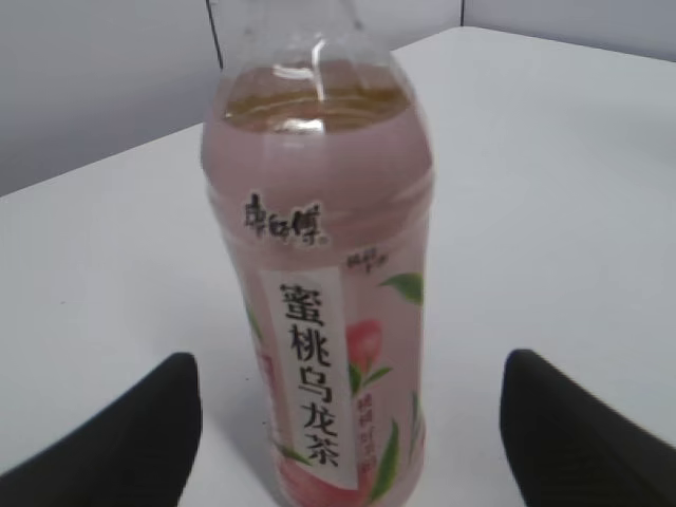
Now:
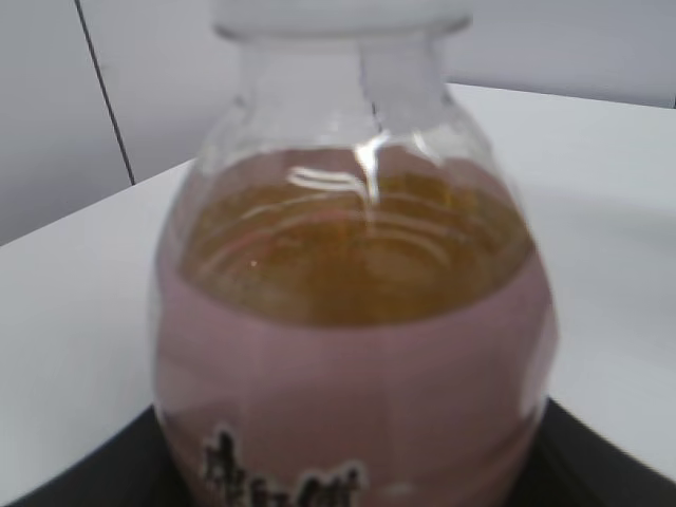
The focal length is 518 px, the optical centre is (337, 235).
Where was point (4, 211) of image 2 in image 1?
[124, 133]
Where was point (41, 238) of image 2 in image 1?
[156, 155]
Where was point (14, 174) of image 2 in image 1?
[133, 102]
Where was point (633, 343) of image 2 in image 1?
[645, 283]
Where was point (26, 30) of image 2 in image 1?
out of view
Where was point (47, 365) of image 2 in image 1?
[162, 249]
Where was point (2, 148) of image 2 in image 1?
[126, 78]
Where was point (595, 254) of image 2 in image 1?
[632, 209]
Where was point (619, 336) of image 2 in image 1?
[634, 276]
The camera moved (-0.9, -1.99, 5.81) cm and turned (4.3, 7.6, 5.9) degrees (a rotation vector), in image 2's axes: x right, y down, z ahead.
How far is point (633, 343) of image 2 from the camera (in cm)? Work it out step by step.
Same point in image 1: (645, 283)
Lens distortion: small
Corrected for the turn = (645, 283) rotated by (-4.3, -7.6, -5.9) degrees = (565, 291)
Disparity in x = 565 - 633 = -68 px
Pixels from centre = 565 - 337 = 228 px
Depth = (focal length * move right - pixels from centre * move ahead) / disparity = (518 * (-0.9) - 228 * 5.81) / (-68) = (-466.2 - 1324.68) / (-68) = -1790.88 / (-68) = 26.3 cm
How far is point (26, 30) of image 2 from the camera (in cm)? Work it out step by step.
Same point in image 1: out of view, so can't triangulate
Depth ≈ 45.0 cm
